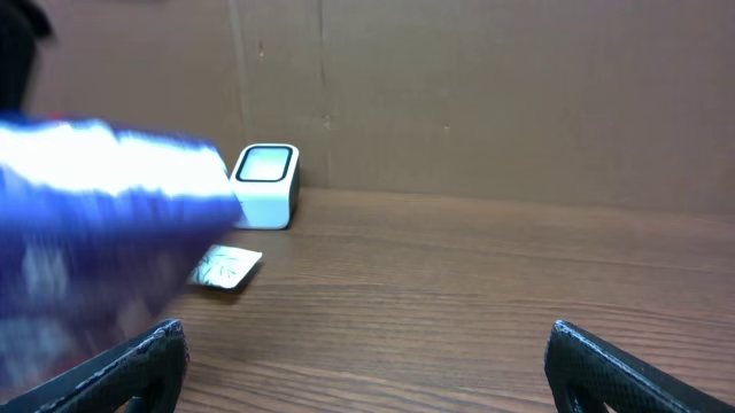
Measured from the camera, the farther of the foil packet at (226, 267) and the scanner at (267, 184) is the scanner.
